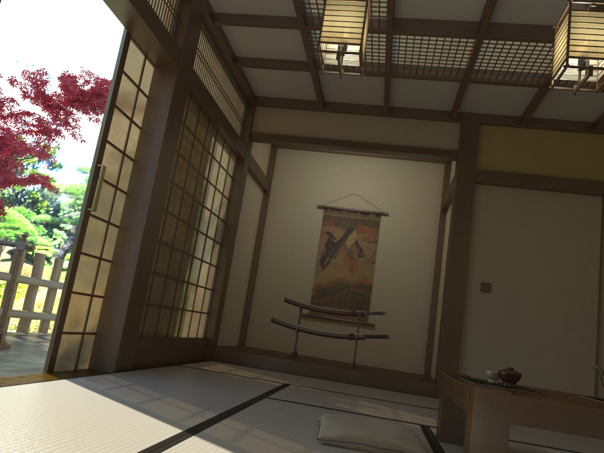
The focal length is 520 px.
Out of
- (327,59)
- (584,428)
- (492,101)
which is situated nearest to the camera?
(584,428)

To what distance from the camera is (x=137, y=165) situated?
3.78 m

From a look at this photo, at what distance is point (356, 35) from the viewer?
2589 millimetres

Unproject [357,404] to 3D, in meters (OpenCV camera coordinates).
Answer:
(0.39, 1.26, 3.70)

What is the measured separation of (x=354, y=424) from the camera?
235cm

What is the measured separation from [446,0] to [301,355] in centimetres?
446

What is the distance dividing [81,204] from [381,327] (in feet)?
22.1

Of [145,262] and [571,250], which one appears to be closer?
[145,262]

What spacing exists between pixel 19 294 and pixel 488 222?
8244mm

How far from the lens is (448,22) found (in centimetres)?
418

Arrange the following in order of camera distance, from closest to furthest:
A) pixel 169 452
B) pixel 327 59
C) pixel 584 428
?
1. pixel 169 452
2. pixel 584 428
3. pixel 327 59

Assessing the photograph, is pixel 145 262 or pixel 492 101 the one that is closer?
pixel 145 262

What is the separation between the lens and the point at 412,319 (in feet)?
21.8

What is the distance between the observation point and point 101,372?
3421 millimetres

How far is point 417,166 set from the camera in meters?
7.06

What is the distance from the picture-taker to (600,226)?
5277 mm

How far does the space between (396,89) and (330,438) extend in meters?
4.01

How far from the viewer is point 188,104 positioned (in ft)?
14.4

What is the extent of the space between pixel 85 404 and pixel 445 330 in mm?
3761

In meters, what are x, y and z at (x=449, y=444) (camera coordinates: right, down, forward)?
(0.75, 1.11, 2.67)

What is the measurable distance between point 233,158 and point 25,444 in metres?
4.42

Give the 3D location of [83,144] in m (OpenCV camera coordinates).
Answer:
(-4.34, -1.64, 10.39)

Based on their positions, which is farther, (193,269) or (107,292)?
(193,269)
